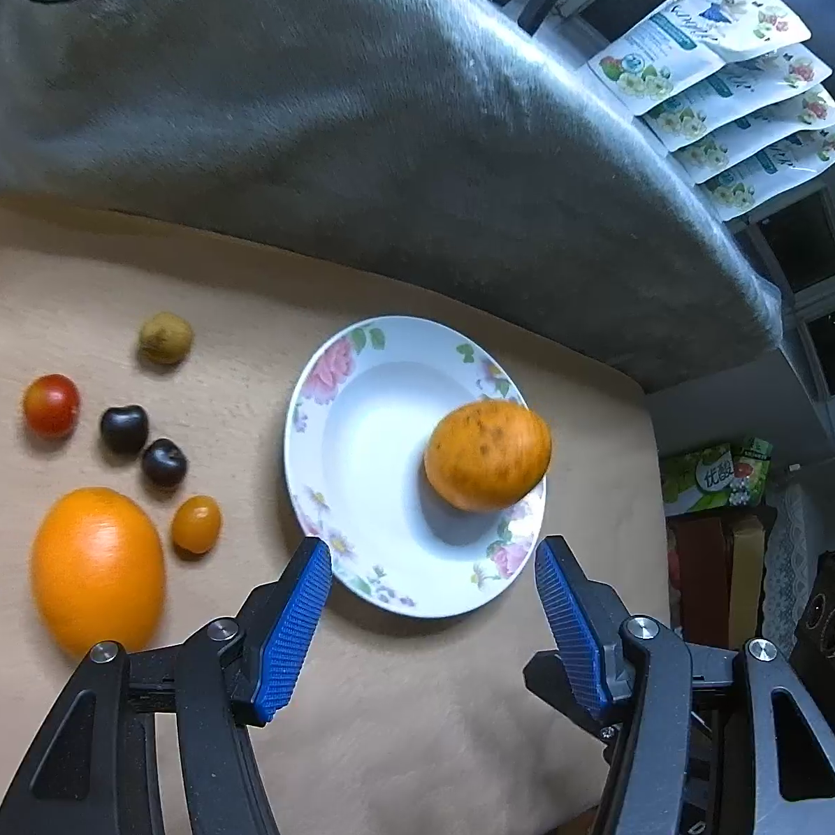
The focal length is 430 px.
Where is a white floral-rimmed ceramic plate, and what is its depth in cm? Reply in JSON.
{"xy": [332, 417], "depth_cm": 22.8}
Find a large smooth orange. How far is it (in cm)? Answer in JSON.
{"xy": [98, 571], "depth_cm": 11.6}
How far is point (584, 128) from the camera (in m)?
0.163
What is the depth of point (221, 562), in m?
0.187
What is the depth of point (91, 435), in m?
0.164
